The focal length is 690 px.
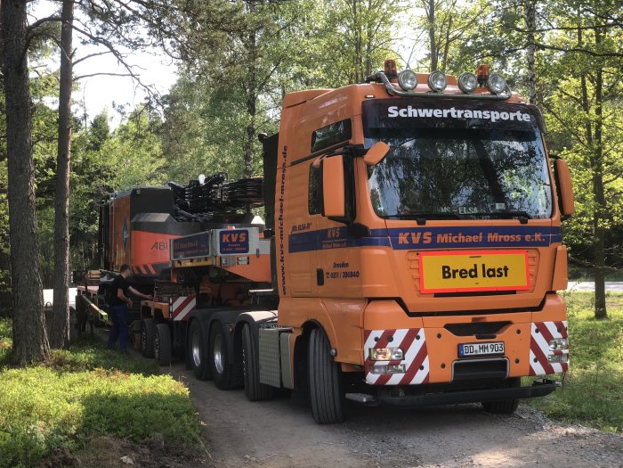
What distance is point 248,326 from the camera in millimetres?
9812

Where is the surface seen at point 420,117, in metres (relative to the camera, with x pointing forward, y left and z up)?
(7.29, -1.15, 1.23)

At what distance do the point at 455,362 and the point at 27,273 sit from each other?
699 cm

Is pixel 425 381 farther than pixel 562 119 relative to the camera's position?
No

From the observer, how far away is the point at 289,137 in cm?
870

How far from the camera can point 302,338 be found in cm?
826

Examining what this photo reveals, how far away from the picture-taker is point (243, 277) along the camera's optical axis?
36.6 ft

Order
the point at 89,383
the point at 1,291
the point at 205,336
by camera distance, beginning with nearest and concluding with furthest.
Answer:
1. the point at 89,383
2. the point at 205,336
3. the point at 1,291

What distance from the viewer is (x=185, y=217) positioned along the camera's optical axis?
49.5 feet

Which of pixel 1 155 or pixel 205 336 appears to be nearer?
pixel 205 336

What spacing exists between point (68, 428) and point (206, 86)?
7.66m

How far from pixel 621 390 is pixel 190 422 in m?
6.22

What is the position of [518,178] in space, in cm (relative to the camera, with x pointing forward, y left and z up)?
(746, -223, 59)

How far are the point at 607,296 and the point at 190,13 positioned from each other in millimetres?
22611

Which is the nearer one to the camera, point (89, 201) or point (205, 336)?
point (205, 336)

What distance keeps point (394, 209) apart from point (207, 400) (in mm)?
4435

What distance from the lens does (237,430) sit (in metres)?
7.84

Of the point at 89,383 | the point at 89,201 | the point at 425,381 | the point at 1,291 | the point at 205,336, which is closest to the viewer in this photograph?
the point at 425,381

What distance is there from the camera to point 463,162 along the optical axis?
734 cm

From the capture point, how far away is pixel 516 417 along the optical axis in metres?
8.04

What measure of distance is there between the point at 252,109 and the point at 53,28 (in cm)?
1436

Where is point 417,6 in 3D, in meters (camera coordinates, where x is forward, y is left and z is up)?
(28.25, -4.33, 9.25)

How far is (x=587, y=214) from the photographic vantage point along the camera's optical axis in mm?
18266
